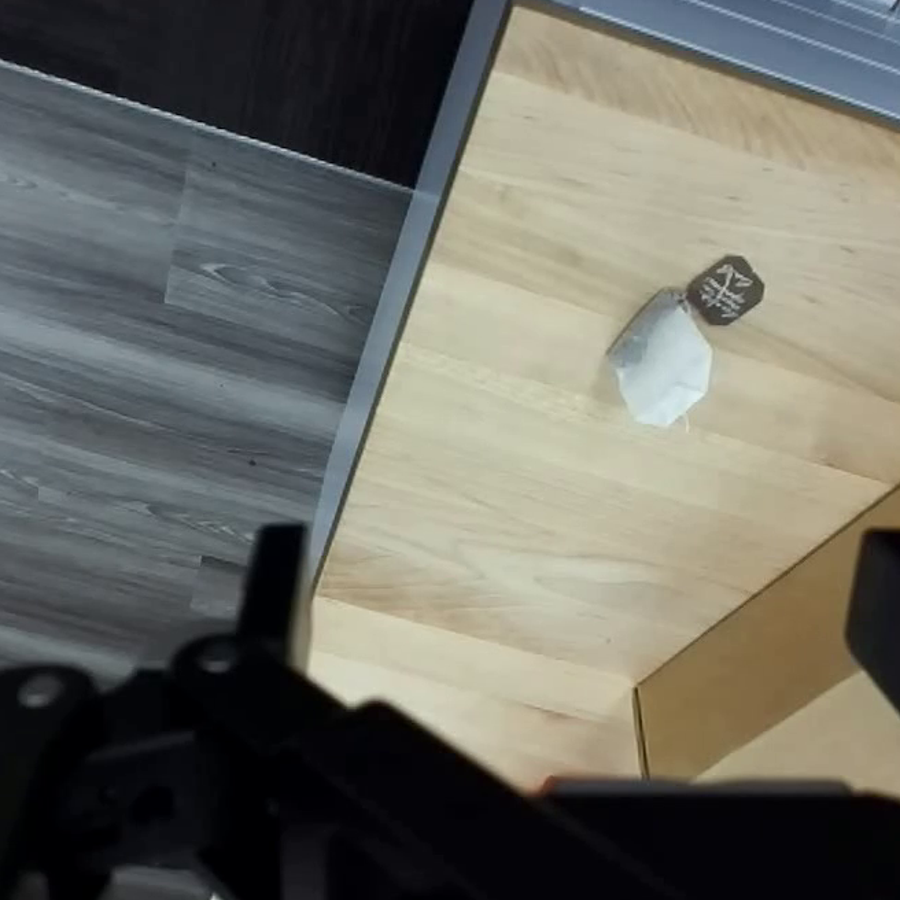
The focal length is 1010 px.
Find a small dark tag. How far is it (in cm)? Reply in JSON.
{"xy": [726, 290], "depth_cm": 43.8}
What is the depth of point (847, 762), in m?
0.48
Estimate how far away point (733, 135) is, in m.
0.40
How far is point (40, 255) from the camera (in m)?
1.40
